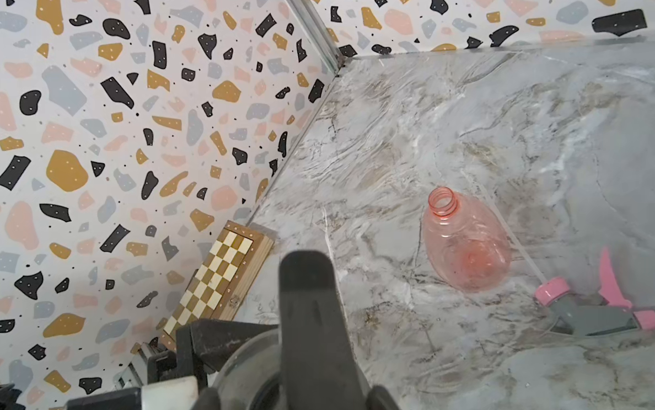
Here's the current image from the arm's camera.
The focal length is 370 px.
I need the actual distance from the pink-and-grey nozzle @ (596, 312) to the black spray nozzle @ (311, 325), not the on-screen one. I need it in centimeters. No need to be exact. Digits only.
39

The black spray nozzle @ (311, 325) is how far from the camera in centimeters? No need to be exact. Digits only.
9

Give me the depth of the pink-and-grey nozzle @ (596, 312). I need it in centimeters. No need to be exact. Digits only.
38

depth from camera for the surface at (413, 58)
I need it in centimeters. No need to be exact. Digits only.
74

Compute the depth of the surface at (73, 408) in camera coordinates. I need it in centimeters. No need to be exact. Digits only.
15

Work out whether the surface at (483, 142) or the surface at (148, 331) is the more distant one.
surface at (148, 331)

